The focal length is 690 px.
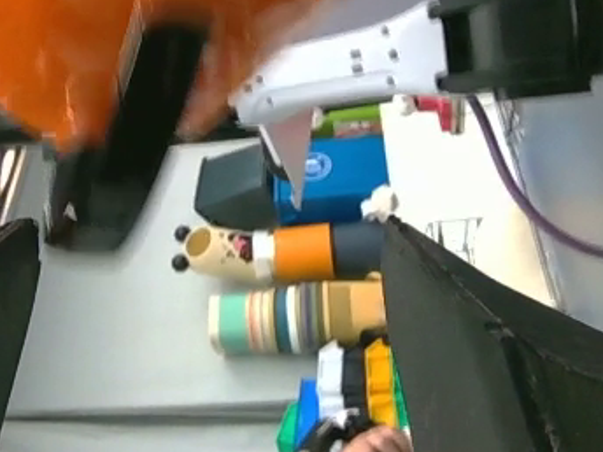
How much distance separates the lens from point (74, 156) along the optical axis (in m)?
0.130

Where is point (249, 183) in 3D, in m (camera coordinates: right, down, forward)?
(-0.231, -0.190, 3.013)

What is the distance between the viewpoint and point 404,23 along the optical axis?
17.86 inches

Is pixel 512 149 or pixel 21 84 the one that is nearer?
pixel 21 84

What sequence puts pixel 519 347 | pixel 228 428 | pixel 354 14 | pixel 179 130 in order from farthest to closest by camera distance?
1. pixel 228 428
2. pixel 354 14
3. pixel 179 130
4. pixel 519 347

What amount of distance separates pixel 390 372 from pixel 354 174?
0.944 m

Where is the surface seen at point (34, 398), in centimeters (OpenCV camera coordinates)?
(-121.3, 78.2, 310.2)

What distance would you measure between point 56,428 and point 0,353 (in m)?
3.182

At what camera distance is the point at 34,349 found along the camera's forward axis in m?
3.219

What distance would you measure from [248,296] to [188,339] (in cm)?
35.6

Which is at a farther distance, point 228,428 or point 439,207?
point 228,428

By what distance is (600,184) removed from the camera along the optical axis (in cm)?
67.6

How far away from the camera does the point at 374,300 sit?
275.4cm

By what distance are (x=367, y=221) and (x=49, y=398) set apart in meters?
1.620

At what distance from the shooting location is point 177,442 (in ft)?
9.413

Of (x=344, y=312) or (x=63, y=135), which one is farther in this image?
(x=344, y=312)

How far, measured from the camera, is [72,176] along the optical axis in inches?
5.10

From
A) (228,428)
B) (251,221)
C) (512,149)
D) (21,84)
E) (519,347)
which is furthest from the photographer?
(251,221)

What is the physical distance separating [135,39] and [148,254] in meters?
3.288

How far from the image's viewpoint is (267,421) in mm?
2830

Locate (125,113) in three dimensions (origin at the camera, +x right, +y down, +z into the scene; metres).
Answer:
(-0.031, -0.020, 0.118)

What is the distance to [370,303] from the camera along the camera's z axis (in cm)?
275.2
